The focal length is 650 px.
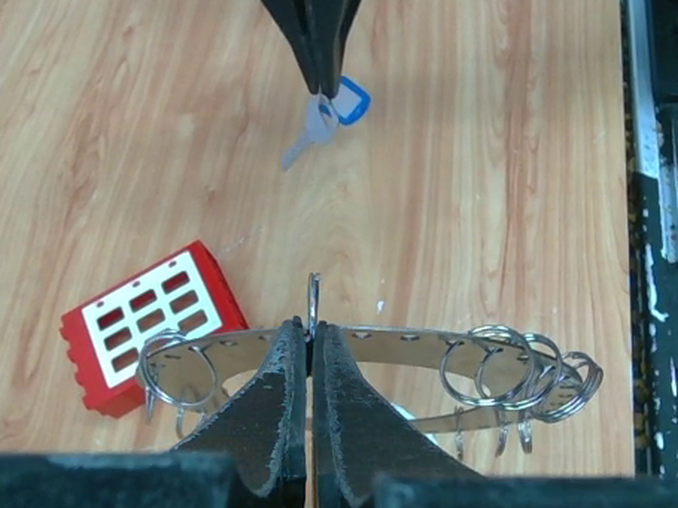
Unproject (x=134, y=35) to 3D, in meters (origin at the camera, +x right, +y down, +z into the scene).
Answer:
(-0.164, -0.176, 0.513)

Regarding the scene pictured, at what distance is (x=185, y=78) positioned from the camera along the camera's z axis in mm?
483

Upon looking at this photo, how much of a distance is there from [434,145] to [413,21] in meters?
0.11

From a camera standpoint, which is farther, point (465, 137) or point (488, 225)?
point (465, 137)

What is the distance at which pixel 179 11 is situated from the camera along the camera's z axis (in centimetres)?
51.5

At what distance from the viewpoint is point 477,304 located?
0.37 m

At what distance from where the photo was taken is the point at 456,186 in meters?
0.41

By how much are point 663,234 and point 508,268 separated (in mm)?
89

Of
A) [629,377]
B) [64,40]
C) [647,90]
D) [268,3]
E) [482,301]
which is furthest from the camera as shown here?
[64,40]

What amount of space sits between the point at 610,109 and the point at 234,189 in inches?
9.72

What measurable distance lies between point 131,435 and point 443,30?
0.34 metres

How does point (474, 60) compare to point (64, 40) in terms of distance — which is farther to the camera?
point (64, 40)

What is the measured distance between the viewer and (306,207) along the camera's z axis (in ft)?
1.37

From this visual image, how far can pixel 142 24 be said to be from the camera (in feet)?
1.70

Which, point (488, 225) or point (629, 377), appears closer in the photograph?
point (629, 377)

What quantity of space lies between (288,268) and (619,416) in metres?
0.20

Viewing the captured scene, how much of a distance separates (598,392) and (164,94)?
358mm

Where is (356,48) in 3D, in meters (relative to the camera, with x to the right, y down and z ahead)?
(0.012, -0.148, 0.466)

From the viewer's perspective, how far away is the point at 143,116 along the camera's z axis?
0.48m

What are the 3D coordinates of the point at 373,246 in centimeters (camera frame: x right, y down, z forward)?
(2.1, -0.4, 39.9)

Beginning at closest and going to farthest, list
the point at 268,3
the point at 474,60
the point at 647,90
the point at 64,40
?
the point at 268,3
the point at 647,90
the point at 474,60
the point at 64,40

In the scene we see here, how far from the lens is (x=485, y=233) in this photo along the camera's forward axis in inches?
15.34

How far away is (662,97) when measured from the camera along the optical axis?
1.330ft
